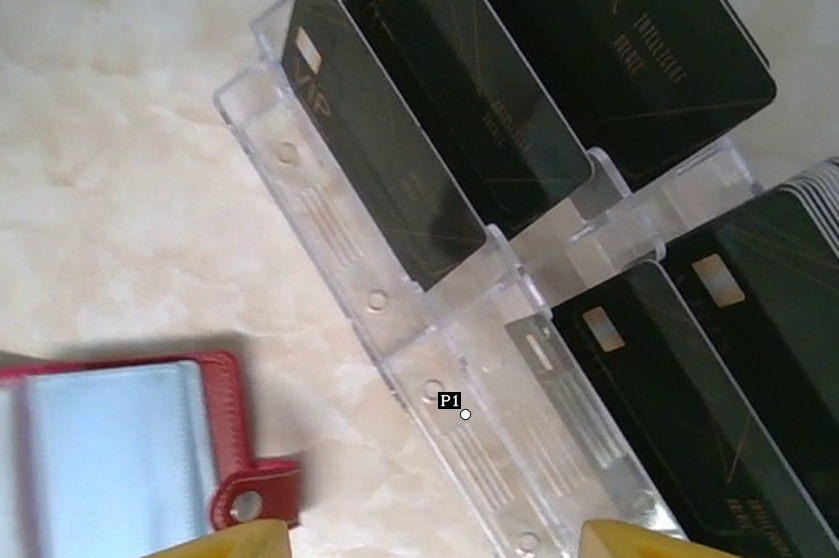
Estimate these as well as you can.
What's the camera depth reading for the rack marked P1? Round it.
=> approx. 23 cm
